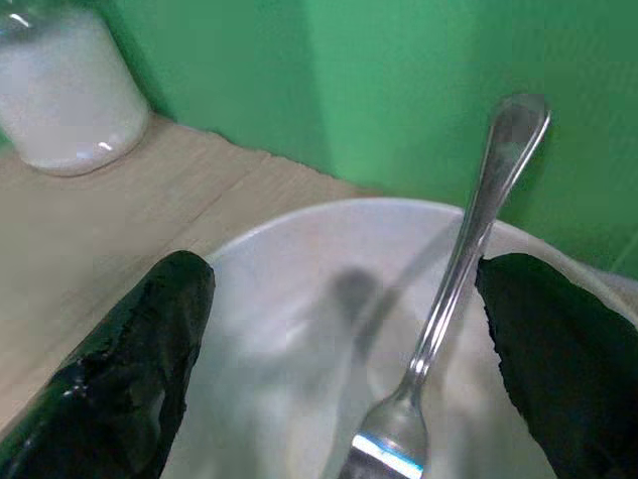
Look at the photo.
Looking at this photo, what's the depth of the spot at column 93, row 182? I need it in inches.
Around 12.2 in.

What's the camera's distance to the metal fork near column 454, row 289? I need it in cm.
Roughly 14.1 cm from the viewpoint.

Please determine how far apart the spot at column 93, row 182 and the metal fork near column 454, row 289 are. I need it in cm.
Close to 28.3 cm.

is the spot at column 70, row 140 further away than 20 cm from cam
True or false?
true

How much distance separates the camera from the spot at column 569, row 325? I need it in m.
0.071 m.

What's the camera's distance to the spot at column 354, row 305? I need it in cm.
The depth is 16.5 cm.

